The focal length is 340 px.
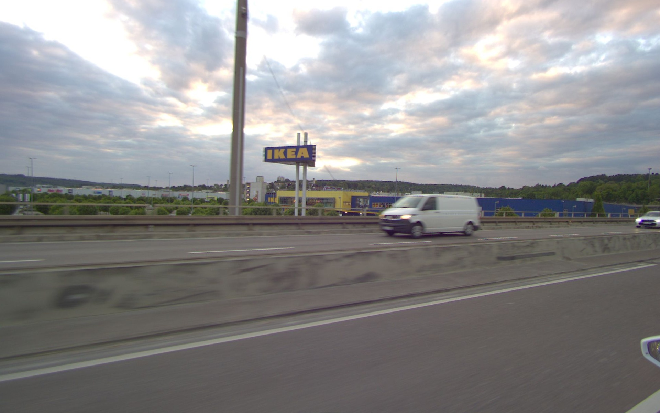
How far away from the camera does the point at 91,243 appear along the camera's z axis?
10.5 meters

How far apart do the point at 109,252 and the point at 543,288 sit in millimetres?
9941

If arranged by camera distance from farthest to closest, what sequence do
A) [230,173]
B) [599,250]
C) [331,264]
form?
1. [230,173]
2. [599,250]
3. [331,264]

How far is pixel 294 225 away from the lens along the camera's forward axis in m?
15.7

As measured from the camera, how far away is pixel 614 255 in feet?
35.0

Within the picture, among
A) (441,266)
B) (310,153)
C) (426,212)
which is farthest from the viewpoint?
(310,153)

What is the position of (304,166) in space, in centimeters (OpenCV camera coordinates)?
(-604, -882, 7226)

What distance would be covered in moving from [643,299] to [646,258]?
23.6 ft

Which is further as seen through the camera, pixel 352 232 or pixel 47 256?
pixel 352 232

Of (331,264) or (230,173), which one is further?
(230,173)

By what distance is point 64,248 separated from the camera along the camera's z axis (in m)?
9.10

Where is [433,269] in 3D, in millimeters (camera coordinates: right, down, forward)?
(2097, 1211, 7001)

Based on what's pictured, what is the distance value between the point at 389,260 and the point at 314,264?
163cm

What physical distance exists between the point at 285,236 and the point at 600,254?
10738 mm

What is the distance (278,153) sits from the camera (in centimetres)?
7284

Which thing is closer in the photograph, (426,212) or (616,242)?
(616,242)

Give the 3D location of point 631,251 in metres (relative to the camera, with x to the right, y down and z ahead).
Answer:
(10.45, 1.42, 11.83)

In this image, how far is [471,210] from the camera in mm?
16251

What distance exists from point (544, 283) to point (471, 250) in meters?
1.53

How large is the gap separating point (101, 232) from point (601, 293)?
1434cm

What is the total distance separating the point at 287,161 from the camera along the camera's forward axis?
243 ft

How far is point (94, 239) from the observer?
11.3 meters

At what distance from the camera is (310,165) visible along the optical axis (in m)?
79.4
